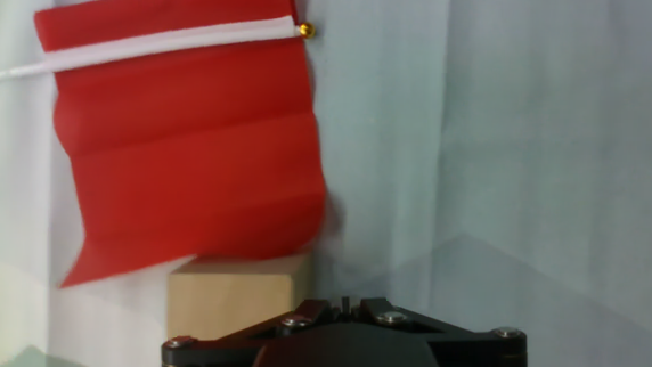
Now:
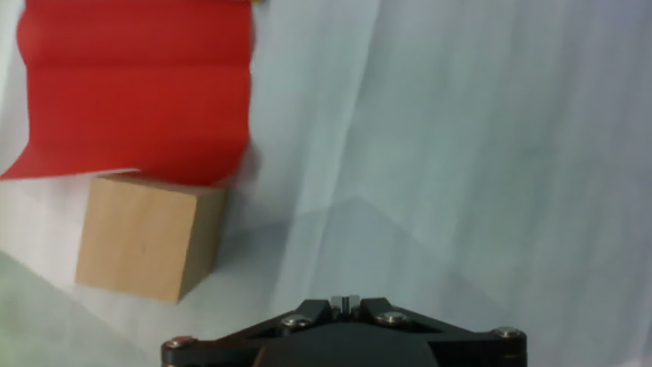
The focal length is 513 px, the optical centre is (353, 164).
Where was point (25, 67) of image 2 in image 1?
[68, 158]
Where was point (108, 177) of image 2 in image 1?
[186, 268]
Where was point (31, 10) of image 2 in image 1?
[64, 95]
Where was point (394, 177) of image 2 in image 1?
[500, 204]
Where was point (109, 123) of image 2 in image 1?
[171, 203]
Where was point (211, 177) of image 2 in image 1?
[292, 242]
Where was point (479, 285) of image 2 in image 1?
[622, 312]
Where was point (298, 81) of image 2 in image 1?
[370, 116]
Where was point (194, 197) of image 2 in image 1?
[287, 275]
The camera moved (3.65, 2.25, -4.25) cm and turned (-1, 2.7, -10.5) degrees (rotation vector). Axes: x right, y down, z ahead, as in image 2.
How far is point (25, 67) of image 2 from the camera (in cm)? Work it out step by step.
In image 1: (68, 158)
Lens distortion: small
With the camera's turn undone = (68, 158) rotated by (1, -2.7, 10.5) degrees = (42, 93)
Shift in y = 93 - 67 = 26 px
Pixels from centre = 93 - 164 = -71 px
Depth = (focal length · move down - pixels from centre · move ahead) / shift = (513 · 2.25 - (-71) · (-4.25)) / 26 = (1154.25 - 301.75) / 26 = 852.5 / 26 = 32.8 cm
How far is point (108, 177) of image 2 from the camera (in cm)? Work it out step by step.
In image 1: (186, 268)
Lens distortion: small
With the camera's turn undone = (186, 268) rotated by (1, -2.7, 10.5) degrees = (144, 226)
Shift in y = 226 - 177 = 49 px
Pixels from centre = 226 - 164 = 62 px
Depth = (focal length · move down - pixels from centre · move ahead) / shift = (513 · 2.25 - 62 · (-4.25)) / 49 = (1154.25 - (-263.5)) / 49 = 1417.75 / 49 = 28.9 cm
